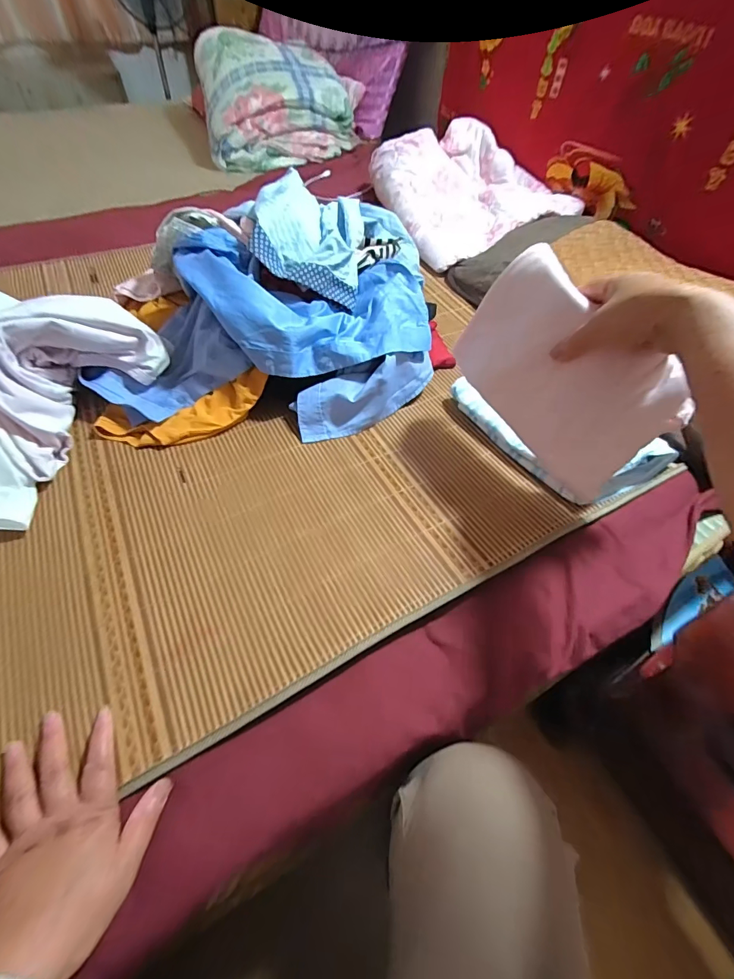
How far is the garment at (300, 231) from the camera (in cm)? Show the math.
Edges: (253, 208), (361, 257)
Actual size ~ 18.8 cm
Size in the image = sqrt((361 - 253)**2 + (257 - 208)**2) = 119 px
Focal length ~ 410 px
Distance from the camera = focal length * actual size / size in the image = 410 * 18.8 / 119 = 64.8 cm
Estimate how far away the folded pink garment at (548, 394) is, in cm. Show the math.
Edges: (498, 276), (644, 448)
Actual size ~ 24.5 cm
Size in the image = sqrt((644 - 498)**2 + (448 - 276)**2) = 226 px
Distance from the camera = focal length * actual size / size in the image = 410 * 24.5 / 226 = 44.4 cm
